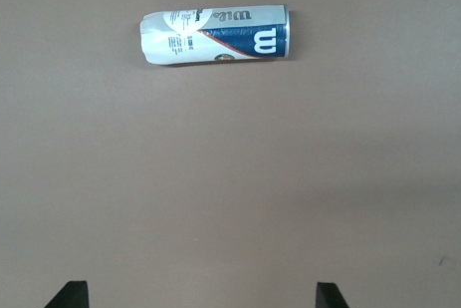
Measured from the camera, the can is 53.7cm away.
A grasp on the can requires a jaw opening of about 7.3cm.
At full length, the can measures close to 20.6cm.
